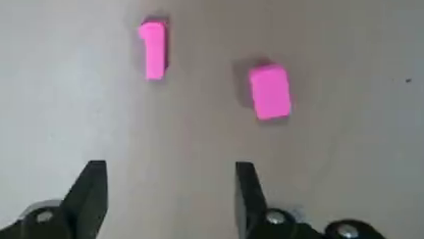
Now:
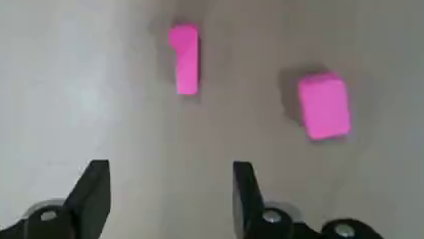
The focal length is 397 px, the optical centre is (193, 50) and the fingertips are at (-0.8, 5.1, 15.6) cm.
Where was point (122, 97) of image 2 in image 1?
[100, 83]
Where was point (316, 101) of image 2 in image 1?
[263, 87]
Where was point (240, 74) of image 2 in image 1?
[200, 63]
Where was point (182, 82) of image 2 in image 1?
[150, 69]
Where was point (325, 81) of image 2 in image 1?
[271, 70]
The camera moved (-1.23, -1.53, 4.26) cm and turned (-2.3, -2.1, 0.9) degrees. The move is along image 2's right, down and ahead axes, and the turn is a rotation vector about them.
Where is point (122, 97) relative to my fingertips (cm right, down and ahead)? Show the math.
Same point in image 1: (100, 83)
Lens distortion: small
With the camera's turn undone = (100, 83) rotated by (2.3, 2.1, -0.9) degrees = (116, 68)
Disparity in y = 68 − 97 = -29 px
Pixels from centre = 68 − 50 = 18 px
Depth = (focal length × move down − pixels from centre × move ahead) / disparity = (397 × (-1.53) − 18 × 4.26) / (-29) = (-607.41 − 76.68) / (-29) = -684.09 / (-29) = 23.6 cm
Right of the camera = (x − centre x) × depth / focal length = (122 − 193) × 23.6 / 397 = -4.2 cm
Down from the camera = (y − centre y) × depth / focal length = (97 − 50) × 23.6 / 397 = 2.8 cm
Offset = (right, down, depth) − fingertips = (-4.2, 2.8, 23.6) − (-0.8, 5.1, 15.6) = (-3.4, -2.3, 8.0) cm
Is that point where the fingertips would close? no
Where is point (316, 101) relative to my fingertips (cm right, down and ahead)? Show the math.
Same point in image 1: (263, 87)
Lens distortion: small
With the camera's turn undone = (263, 87) rotated by (2.3, 2.1, -0.9) degrees = (278, 70)
Disparity in x = 278 − 316 = -38 px
Pixels from centre = 278 − 193 = 85 px
Depth = (focal length × move right − pixels from centre × move ahead) / disparity = (397 × (-1.23) − 85 × 4.26) / (-38) = (-488.31 − 362.1) / (-38) = -850.41 / (-38) = 22.4 cm
Right of the camera = (x − centre x) × depth / focal length = (316 − 193) × 22.4 / 397 = 6.9 cm
Down from the camera = (y − centre y) × depth / focal length = (101 − 50) × 22.4 / 397 = 2.9 cm
Offset = (right, down, depth) − fingertips = (6.9, 2.9, 22.4) − (-0.8, 5.1, 15.6) = (7.7, -2.2, 6.8) cm
Is that point where the fingertips would close? no
